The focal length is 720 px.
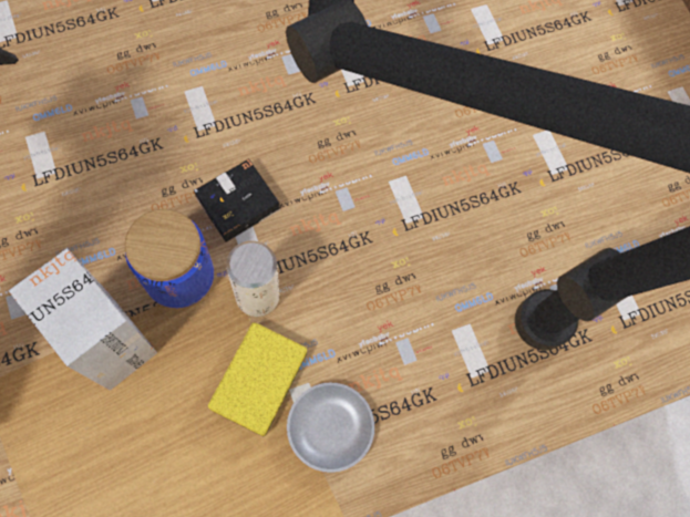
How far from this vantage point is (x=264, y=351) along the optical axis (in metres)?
0.837

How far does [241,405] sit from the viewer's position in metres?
0.816

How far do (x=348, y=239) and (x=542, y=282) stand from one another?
25.1 centimetres

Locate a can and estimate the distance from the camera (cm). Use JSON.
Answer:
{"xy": [254, 277], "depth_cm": 75.5}

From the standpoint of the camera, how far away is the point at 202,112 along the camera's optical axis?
37.81 inches

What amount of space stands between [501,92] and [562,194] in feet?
1.525

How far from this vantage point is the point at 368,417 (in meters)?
0.836

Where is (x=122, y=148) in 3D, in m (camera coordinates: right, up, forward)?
(-0.288, 0.142, 0.937)

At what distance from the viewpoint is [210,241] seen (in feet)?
2.970

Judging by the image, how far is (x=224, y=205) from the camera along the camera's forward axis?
892 millimetres

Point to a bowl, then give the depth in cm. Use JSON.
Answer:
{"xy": [330, 427], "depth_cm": 84.0}

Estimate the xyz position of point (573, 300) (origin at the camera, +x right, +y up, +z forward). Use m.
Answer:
(0.231, -0.043, 0.734)

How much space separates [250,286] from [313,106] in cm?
32.5

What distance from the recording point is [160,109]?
95.8cm

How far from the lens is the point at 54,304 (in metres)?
0.697

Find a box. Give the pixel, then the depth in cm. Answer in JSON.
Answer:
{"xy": [82, 321], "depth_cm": 69.4}

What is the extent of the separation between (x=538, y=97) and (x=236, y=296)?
0.434 m
